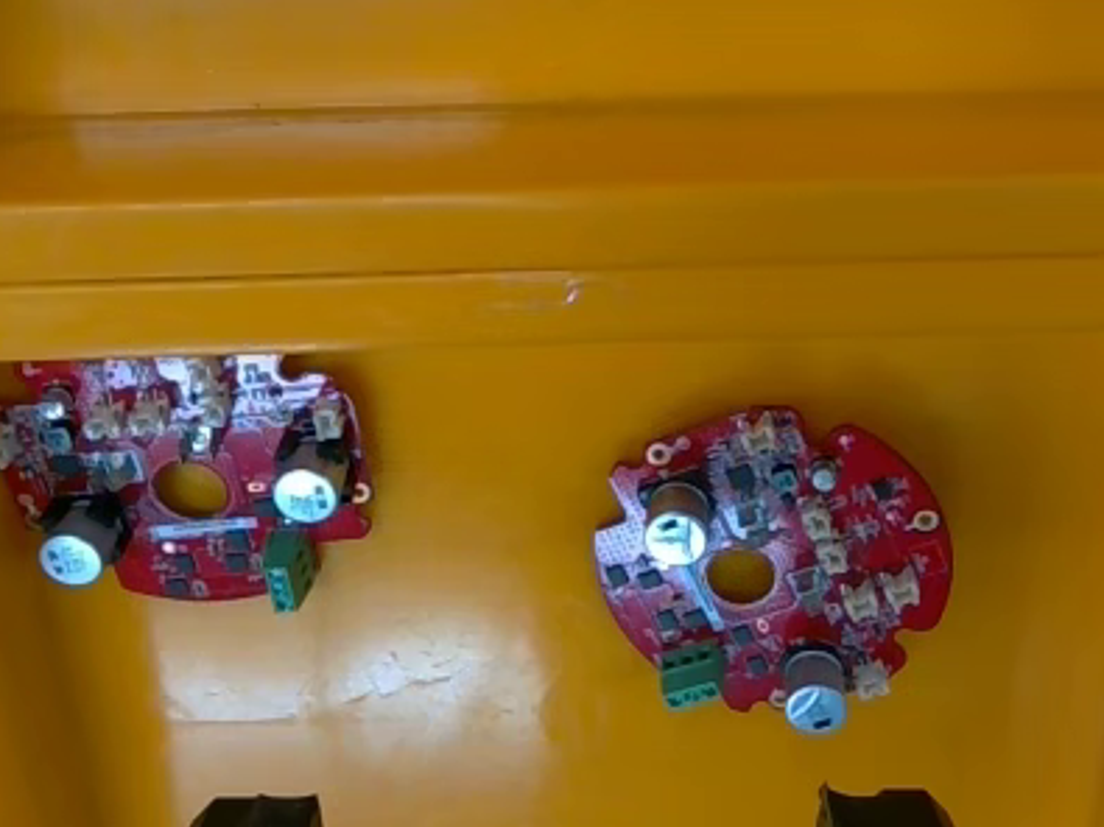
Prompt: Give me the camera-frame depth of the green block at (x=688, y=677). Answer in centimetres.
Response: Estimated at 29.5 cm.

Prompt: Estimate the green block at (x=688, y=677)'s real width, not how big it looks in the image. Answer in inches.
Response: Looks like 0.7 in.

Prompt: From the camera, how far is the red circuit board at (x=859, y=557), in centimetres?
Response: 28.1 cm, roughly.

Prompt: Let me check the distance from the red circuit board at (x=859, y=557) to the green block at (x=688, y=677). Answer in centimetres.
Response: ~5.7 cm

